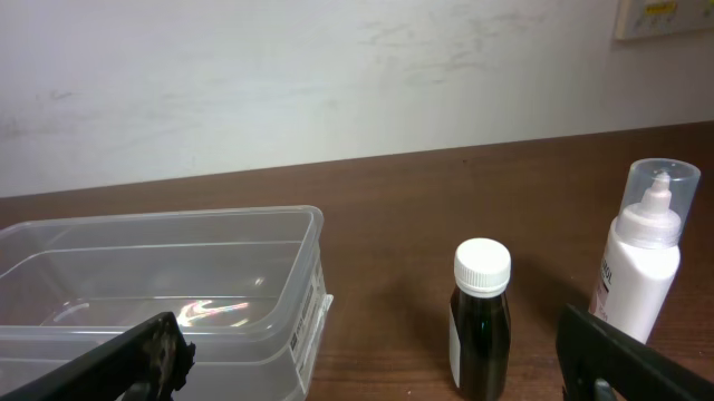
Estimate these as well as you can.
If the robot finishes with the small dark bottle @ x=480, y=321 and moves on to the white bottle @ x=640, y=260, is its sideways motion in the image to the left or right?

right

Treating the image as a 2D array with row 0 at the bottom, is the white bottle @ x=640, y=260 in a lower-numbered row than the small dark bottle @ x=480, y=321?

no

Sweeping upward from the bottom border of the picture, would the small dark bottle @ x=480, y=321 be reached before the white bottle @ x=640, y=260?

yes

